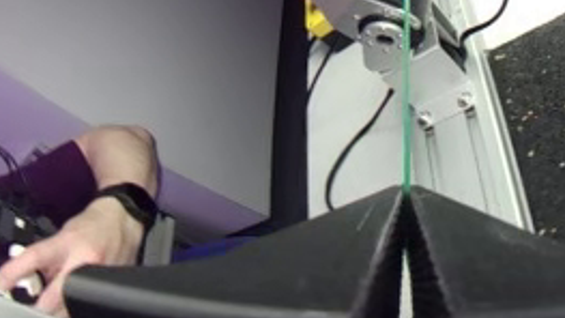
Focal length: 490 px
Between point (162, 16) and point (389, 218), the lens is nearest to point (389, 218).
Between point (215, 26) and point (364, 209), the lens is nearest to point (364, 209).
Between point (119, 97) and point (192, 1), the lens is nearest to point (119, 97).
Measured point to point, point (119, 97) and point (215, 26) are 2 feet apart.
